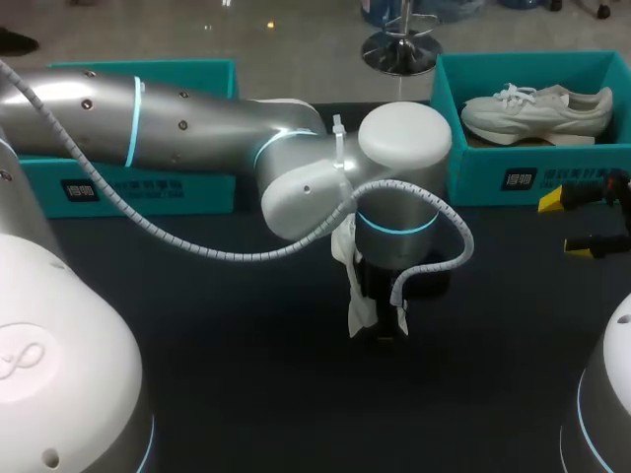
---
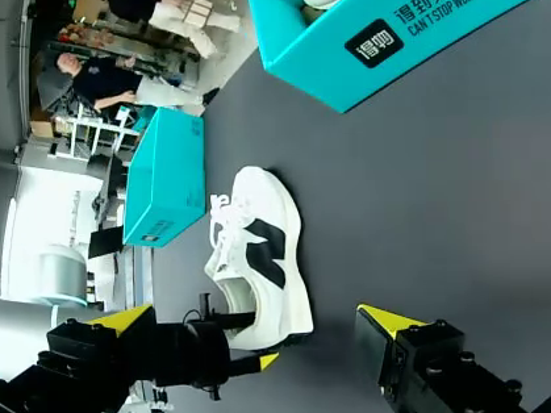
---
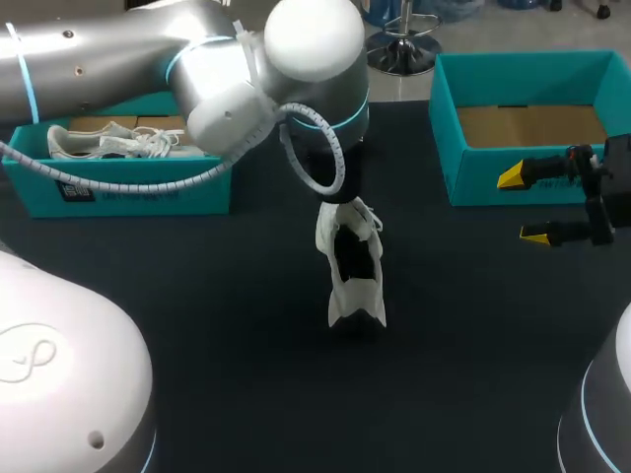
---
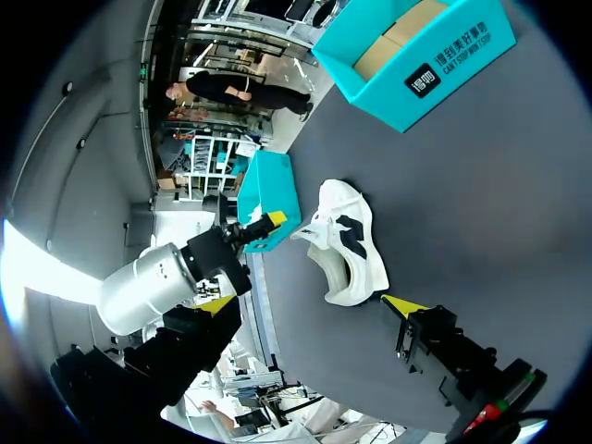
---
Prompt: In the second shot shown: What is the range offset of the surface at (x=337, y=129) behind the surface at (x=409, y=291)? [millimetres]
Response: I'd say 111 mm.

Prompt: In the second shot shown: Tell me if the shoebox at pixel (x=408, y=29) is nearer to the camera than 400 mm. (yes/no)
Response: Yes.

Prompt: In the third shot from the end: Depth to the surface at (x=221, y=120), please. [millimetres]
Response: 672 mm.

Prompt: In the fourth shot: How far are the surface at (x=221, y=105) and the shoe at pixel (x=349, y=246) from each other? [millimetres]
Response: Looks like 3857 mm.

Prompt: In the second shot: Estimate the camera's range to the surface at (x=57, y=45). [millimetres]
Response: The depth is 1975 mm.

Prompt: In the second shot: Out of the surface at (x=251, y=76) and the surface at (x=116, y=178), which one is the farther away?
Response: The surface at (x=116, y=178), by depth.

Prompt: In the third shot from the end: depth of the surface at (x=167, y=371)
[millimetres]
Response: Roughly 225 mm.

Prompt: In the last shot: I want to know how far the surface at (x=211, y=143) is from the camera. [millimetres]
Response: Approximately 2937 mm.

